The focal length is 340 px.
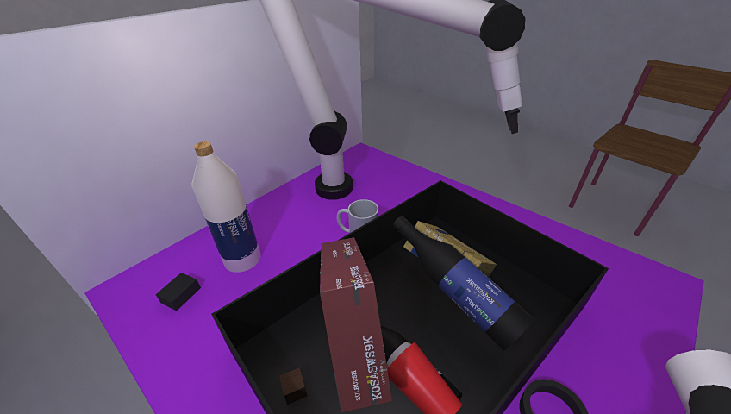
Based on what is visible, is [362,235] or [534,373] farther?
[362,235]

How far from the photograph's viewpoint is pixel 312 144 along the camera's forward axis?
913 millimetres

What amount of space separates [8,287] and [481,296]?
2.455 metres

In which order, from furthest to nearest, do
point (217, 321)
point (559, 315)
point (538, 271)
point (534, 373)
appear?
point (538, 271) > point (559, 315) > point (534, 373) > point (217, 321)

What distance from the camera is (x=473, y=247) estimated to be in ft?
2.775

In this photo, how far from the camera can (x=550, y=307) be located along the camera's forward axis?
0.705m

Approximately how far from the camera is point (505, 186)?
2.448 m

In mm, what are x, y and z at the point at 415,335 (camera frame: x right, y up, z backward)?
(97, -250, -662)

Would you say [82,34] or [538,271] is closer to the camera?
[82,34]

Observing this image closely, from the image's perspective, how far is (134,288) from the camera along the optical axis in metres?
0.769

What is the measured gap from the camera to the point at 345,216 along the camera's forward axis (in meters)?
0.953

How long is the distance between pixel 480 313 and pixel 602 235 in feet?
6.247

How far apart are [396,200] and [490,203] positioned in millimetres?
275

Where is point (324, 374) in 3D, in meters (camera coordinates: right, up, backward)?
(-0.073, -0.299, -0.605)

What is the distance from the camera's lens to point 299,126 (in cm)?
104.0

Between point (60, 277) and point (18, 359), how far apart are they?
1.592 feet

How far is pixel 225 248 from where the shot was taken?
75.3cm
